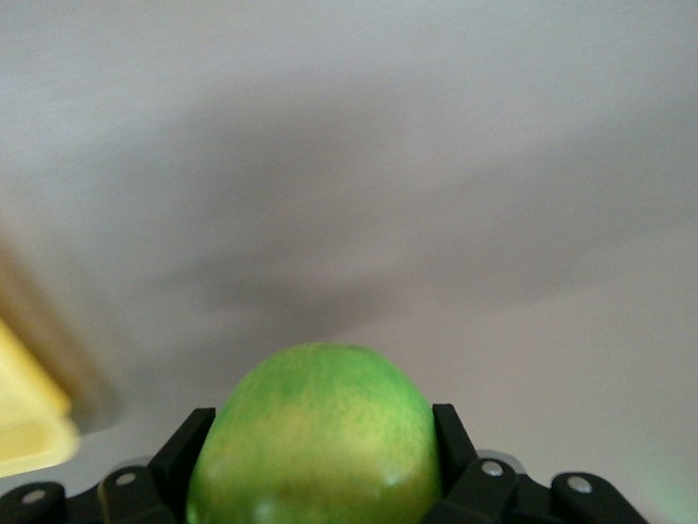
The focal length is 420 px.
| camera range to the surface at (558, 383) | 0.314 m. |
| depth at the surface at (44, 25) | 0.201 m. |
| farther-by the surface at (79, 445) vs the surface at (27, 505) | 0.254 m. |
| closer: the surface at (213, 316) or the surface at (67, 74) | The surface at (67, 74). |
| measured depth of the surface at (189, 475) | 0.125 m. |
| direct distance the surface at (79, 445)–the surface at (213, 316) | 0.189 m. |
